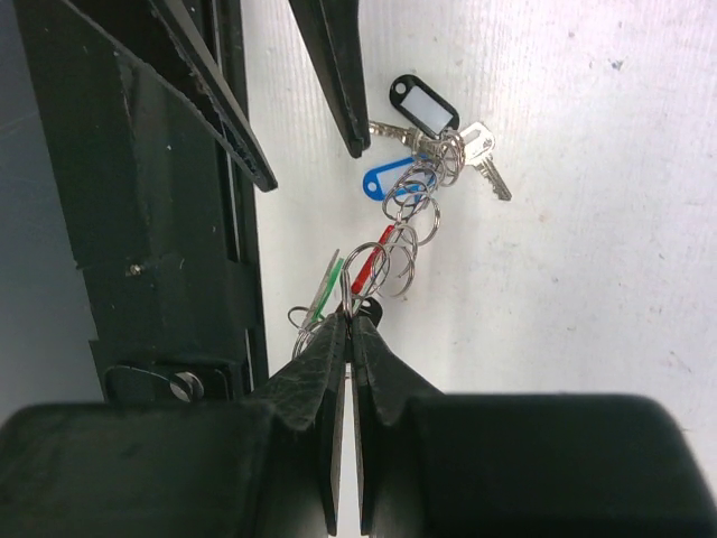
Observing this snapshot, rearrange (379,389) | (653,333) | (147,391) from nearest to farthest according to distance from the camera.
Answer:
(379,389) < (653,333) < (147,391)

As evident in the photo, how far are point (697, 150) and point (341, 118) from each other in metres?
0.241

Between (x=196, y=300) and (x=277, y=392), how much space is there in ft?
0.945

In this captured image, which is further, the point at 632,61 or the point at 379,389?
the point at 632,61

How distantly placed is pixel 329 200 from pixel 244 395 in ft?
0.608

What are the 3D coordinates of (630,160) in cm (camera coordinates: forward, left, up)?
(26.0, -16.3, 6.3)

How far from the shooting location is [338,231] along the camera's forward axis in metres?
0.307

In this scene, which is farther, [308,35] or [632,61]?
[632,61]

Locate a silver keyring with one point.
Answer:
(368, 269)

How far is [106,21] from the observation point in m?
0.086

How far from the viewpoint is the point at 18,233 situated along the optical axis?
0.354 metres

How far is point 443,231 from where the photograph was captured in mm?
294

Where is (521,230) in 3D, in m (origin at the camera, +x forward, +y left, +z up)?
(0.285, -0.107, 0.024)

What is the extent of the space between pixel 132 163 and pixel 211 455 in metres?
0.334

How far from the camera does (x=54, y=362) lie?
39.7cm

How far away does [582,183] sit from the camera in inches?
10.58

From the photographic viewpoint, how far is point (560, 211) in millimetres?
277

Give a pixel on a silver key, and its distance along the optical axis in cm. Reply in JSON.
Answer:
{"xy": [484, 159], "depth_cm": 27.4}

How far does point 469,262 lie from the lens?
298mm
